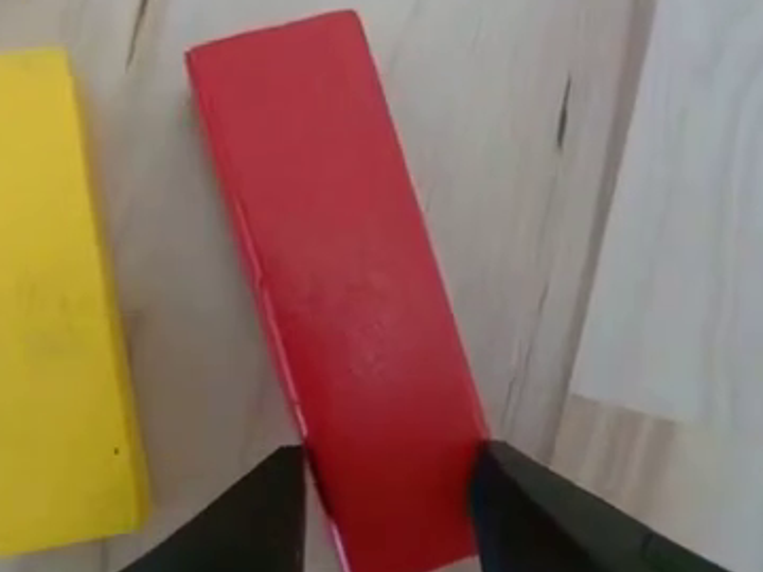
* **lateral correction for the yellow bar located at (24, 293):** left
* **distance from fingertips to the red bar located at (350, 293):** 3.2 centimetres
